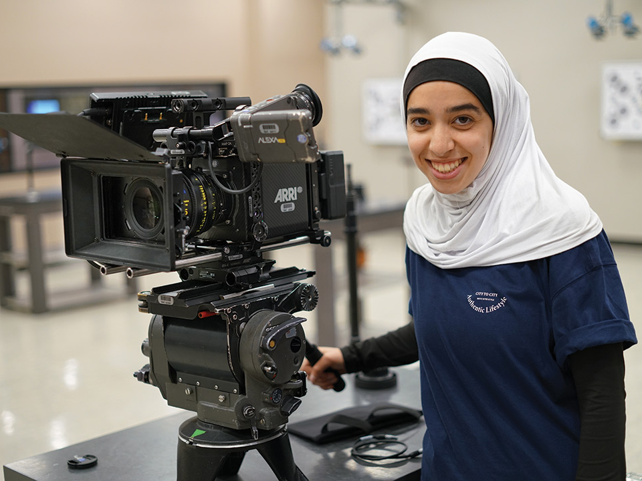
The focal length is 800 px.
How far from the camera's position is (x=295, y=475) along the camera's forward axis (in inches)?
61.3

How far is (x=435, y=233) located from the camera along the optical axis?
1548mm

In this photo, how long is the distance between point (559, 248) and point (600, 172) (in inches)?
253

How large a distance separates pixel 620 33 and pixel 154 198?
6.57m

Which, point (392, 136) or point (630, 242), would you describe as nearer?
point (630, 242)

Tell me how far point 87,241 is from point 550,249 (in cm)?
85

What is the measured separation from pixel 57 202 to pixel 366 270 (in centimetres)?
227

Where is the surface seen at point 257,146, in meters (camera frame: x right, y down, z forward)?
(-0.11, -0.16, 1.38)

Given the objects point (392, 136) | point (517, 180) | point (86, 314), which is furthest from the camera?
point (392, 136)

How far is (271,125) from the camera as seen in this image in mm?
1333

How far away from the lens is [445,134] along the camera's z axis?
1392 mm

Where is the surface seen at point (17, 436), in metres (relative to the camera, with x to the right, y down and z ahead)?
(-1.37, 0.89, 3.62)

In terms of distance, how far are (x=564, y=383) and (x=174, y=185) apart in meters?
0.75

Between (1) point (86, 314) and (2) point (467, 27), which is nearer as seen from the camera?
(1) point (86, 314)

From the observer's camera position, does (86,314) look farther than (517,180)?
Yes

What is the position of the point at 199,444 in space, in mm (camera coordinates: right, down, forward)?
(-223, 376, 1474)

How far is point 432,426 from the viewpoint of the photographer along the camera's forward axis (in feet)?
5.03

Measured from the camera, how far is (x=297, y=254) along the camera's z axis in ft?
25.7

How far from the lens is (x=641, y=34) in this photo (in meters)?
6.89

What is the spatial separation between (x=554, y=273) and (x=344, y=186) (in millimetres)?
497

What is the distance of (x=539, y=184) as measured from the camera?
4.58 feet

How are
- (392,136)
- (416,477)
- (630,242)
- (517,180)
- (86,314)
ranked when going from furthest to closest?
(392,136) → (630,242) → (86,314) → (416,477) → (517,180)

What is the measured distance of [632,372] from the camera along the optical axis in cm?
410
